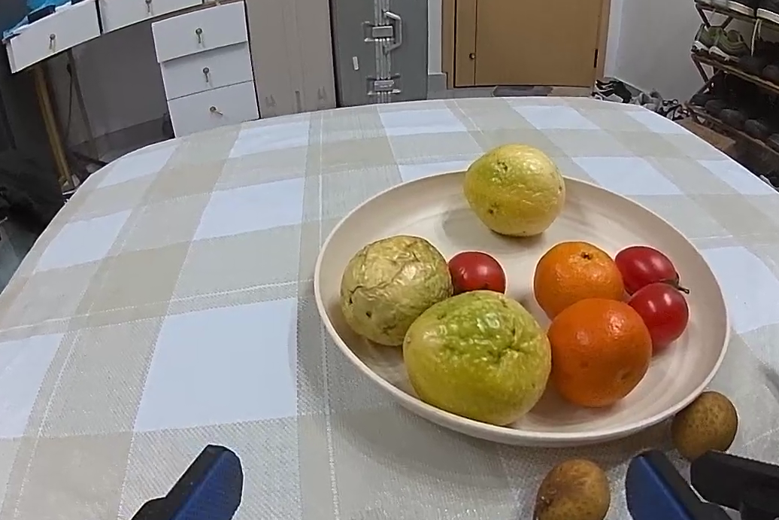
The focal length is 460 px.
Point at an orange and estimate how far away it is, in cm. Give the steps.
Pixel: (601, 348)
Edge pixels: (597, 299), (604, 405)
Span in the image = √((604 - 597)² + (405 - 299)²) = 106 px
Physical span ≈ 4.6 cm
Distance from the camera = focal length × physical span / span in the image = 460 × 4.6 / 106 = 20.0 cm
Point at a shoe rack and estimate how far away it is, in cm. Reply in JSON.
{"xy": [714, 63], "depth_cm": 150.2}
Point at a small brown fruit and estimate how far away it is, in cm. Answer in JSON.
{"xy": [572, 494], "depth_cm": 15.1}
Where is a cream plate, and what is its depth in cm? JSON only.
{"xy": [430, 209], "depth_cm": 32.5}
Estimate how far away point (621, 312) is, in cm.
18.9
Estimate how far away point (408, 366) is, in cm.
17.7
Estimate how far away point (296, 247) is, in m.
0.313
